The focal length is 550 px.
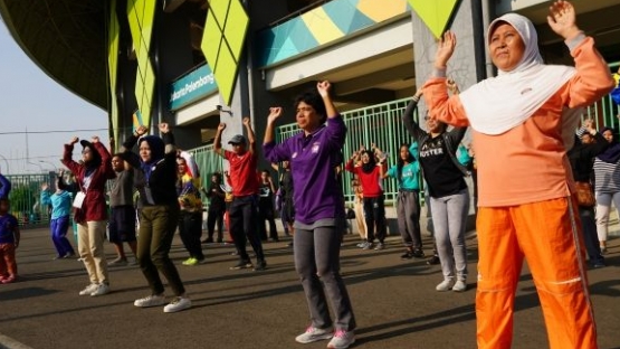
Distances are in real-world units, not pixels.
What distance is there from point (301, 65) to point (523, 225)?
14.1 meters

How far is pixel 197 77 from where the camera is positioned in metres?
21.5

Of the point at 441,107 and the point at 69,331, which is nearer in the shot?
the point at 441,107

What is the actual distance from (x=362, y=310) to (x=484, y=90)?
9.18 feet

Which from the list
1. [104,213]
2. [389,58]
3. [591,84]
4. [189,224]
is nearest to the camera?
[591,84]

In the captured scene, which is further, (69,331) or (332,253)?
(69,331)

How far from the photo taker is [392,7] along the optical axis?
502 inches

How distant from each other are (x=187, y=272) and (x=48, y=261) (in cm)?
460

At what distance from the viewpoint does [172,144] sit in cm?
586

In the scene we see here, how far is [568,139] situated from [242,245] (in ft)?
20.2

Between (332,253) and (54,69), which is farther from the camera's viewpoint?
(54,69)

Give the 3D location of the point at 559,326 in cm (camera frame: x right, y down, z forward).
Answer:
(122, 74, 264)

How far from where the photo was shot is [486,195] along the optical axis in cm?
292

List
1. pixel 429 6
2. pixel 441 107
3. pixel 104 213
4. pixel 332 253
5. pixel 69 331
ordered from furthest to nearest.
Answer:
1. pixel 429 6
2. pixel 104 213
3. pixel 69 331
4. pixel 332 253
5. pixel 441 107

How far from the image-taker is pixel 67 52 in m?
39.4

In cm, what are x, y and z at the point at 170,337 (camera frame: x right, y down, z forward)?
(-115, 134, 463)

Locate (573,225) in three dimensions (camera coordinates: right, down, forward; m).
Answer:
(1.30, 0.25, 2.67)

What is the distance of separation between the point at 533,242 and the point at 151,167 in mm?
4088

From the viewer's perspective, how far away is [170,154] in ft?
18.9

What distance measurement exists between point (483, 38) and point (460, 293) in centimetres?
679

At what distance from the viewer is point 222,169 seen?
19.8m

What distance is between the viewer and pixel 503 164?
2.83 metres

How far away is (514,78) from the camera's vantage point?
2.84 metres
